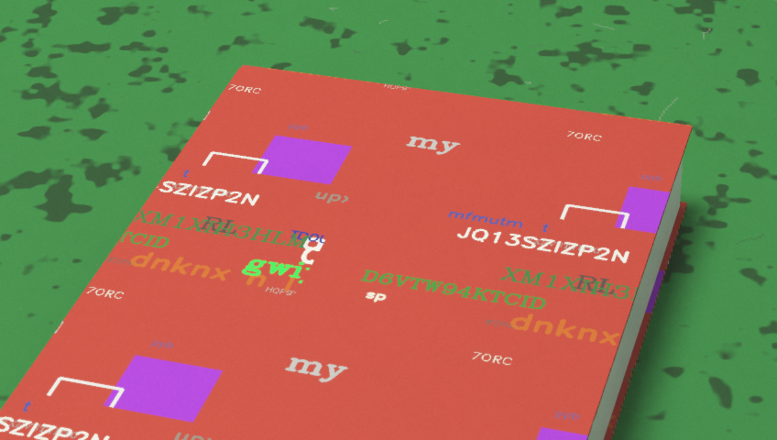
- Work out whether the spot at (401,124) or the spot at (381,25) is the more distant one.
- the spot at (381,25)
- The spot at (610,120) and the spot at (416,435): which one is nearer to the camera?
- the spot at (416,435)
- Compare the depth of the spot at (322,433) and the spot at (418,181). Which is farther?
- the spot at (418,181)
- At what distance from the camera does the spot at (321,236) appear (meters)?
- 0.462 meters
